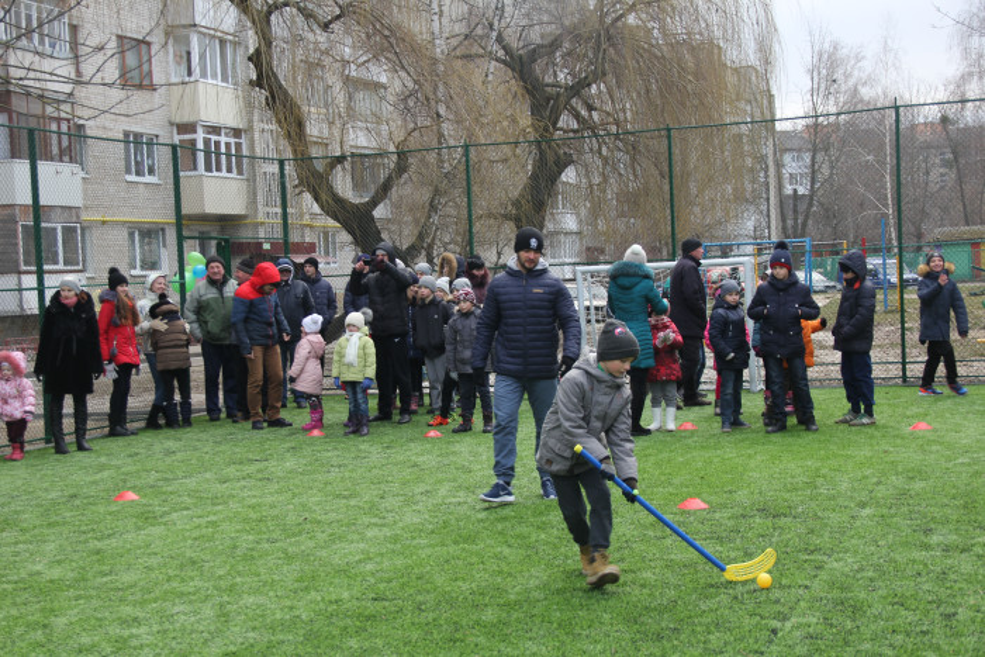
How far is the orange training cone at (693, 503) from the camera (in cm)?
640.6
